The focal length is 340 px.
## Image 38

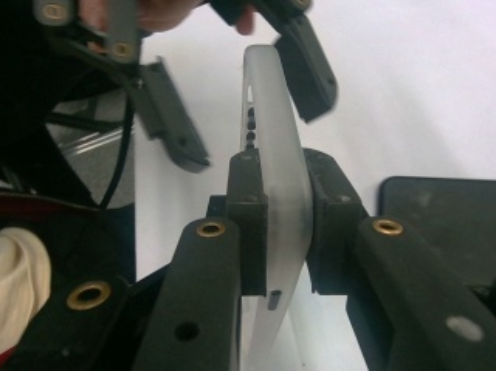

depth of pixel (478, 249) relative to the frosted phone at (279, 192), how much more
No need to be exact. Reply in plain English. Just about 11 cm.
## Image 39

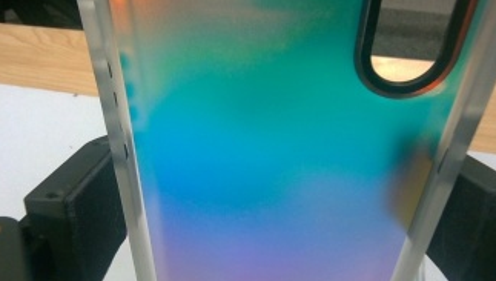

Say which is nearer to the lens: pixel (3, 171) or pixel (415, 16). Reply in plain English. Pixel (3, 171) is nearer.
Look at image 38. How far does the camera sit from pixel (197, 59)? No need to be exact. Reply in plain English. The camera is 40 cm from pixel (197, 59).
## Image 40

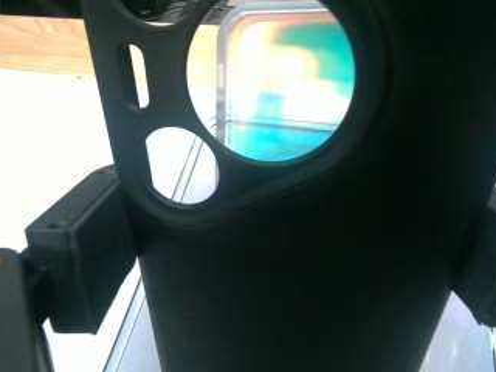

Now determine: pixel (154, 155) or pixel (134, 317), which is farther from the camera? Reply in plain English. The farther one is pixel (154, 155).
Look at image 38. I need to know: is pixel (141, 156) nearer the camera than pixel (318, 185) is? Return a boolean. false
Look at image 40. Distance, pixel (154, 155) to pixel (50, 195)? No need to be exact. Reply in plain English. The distance is about 7 cm.
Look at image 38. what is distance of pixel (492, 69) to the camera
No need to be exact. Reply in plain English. 28 cm or so.
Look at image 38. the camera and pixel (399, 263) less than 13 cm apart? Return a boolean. true
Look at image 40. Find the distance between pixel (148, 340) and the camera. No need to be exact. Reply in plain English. 16 cm, roughly.
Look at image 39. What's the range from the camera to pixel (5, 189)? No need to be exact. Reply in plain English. Pixel (5, 189) sits about 25 cm away.
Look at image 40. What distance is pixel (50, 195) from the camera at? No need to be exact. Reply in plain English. 22 cm or so.
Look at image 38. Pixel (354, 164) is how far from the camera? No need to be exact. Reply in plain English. Maybe 27 cm.
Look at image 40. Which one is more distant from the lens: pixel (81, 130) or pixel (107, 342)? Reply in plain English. Pixel (81, 130) is further away.
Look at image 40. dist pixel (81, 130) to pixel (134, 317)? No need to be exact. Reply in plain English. The distance is about 14 cm.
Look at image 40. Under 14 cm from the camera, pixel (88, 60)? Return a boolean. false
